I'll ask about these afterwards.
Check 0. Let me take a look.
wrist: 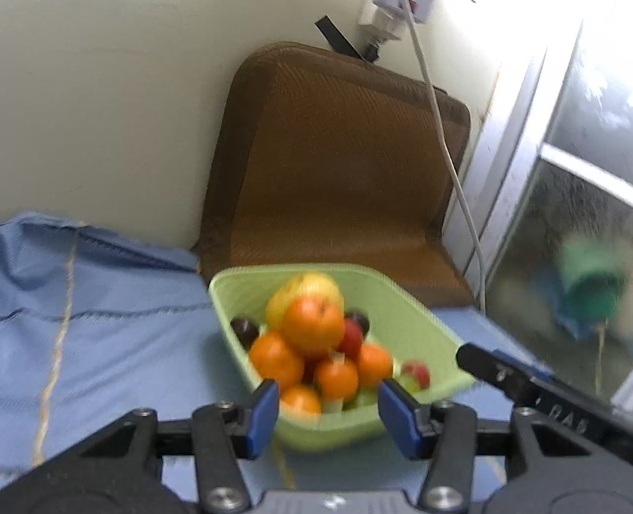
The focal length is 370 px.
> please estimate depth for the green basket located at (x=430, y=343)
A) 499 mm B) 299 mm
B) 299 mm
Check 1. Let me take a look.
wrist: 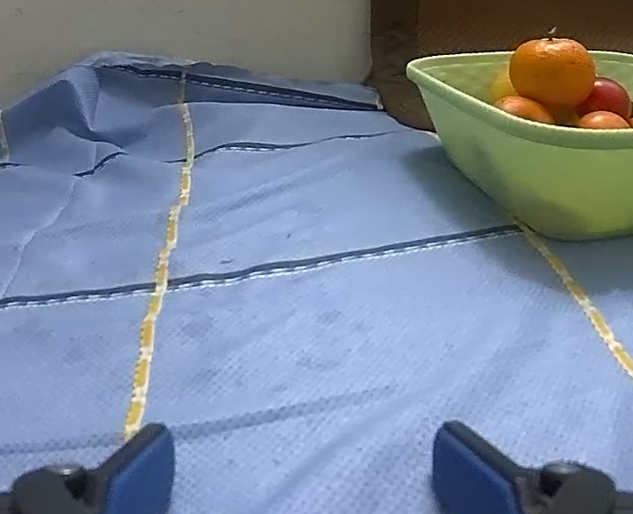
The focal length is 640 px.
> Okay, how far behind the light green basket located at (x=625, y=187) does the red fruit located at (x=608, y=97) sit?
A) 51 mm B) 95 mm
A) 51 mm
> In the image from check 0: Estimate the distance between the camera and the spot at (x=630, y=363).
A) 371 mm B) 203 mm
A) 371 mm
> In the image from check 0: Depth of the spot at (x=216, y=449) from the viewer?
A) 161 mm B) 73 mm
B) 73 mm
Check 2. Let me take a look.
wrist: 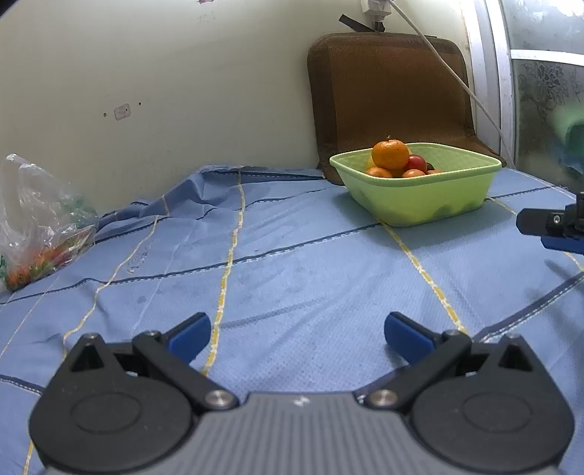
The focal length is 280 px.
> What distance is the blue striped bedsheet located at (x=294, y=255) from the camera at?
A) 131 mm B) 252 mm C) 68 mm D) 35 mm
B) 252 mm
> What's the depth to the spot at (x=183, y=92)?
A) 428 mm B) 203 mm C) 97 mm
A) 428 mm
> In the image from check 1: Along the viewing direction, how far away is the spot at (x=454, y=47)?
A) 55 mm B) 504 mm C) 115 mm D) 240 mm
B) 504 mm
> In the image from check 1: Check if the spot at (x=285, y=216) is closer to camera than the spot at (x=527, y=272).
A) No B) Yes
A) No
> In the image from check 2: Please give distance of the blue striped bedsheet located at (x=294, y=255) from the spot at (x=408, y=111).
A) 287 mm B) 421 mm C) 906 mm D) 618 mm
B) 421 mm
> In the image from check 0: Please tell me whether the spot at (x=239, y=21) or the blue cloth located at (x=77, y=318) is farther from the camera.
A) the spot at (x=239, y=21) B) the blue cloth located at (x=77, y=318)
A) the spot at (x=239, y=21)
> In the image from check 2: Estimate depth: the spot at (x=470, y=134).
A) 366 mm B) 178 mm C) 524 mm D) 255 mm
C) 524 mm
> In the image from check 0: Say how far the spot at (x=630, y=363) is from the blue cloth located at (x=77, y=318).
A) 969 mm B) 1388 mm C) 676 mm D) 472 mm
C) 676 mm
